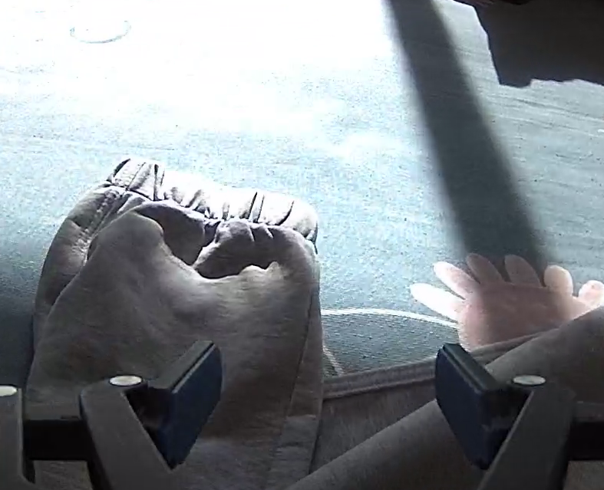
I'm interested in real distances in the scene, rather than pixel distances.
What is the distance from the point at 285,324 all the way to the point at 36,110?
0.888 ft

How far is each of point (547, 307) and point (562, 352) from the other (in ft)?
0.153

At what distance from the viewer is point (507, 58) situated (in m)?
0.548

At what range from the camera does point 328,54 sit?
1.627 feet

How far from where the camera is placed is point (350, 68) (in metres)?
0.481

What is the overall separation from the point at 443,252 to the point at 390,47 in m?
0.280

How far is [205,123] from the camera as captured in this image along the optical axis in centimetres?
39.4

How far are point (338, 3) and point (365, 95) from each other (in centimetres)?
21.0

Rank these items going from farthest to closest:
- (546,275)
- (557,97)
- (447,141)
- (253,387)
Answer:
(557,97) > (447,141) > (546,275) > (253,387)

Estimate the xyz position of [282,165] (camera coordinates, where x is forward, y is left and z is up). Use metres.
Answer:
(0.367, 0.013, 0.051)

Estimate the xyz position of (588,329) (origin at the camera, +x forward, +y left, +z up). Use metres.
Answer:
(0.269, -0.148, -0.045)

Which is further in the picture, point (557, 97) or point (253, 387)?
point (557, 97)

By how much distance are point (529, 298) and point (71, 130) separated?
0.317 meters

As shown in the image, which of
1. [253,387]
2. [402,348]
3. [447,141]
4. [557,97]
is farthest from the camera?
[557,97]

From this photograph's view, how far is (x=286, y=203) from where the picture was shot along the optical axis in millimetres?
319

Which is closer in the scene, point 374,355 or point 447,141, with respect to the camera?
point 374,355

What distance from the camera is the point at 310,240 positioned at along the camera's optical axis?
1.003 ft

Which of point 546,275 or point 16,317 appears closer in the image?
point 16,317

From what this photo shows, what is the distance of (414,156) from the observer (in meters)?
0.395

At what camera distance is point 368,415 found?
0.775 ft

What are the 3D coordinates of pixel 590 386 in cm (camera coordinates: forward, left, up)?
(25.0, -14.0, -7.1)

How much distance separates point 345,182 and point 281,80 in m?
0.137

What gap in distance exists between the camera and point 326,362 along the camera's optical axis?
26.1cm
